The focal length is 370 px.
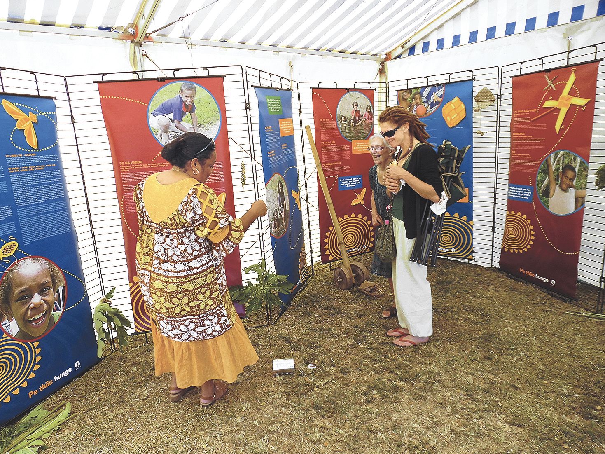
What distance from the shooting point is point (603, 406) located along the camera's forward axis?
2.38 metres

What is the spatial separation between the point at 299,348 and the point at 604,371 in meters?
2.32

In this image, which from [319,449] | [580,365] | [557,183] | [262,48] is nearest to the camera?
[319,449]

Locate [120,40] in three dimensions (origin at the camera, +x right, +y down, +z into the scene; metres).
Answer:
(-1.79, -1.83, 3.63)

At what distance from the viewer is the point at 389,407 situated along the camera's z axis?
2.53 meters

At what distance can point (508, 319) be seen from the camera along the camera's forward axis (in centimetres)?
352

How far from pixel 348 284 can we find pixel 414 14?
3828 millimetres

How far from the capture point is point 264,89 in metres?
3.47

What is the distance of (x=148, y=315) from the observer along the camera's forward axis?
347 cm

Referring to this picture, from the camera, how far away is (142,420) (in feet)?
8.38

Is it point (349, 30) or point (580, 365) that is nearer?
point (580, 365)

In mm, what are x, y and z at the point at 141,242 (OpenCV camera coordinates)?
(-1011, 94, 2312)

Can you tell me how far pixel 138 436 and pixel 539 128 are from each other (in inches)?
176

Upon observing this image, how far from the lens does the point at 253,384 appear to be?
2844mm

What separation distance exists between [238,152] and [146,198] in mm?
1530

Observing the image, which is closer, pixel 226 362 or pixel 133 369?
pixel 226 362

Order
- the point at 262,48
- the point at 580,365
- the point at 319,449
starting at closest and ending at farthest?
the point at 319,449 → the point at 580,365 → the point at 262,48

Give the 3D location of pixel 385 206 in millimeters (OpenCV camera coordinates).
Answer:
(916, -229, 4066)

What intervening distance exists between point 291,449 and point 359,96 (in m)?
4.00

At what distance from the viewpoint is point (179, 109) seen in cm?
305

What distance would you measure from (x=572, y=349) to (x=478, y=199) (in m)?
2.14

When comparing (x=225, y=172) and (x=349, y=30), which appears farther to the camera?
(x=349, y=30)

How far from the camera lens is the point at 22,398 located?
2.53m
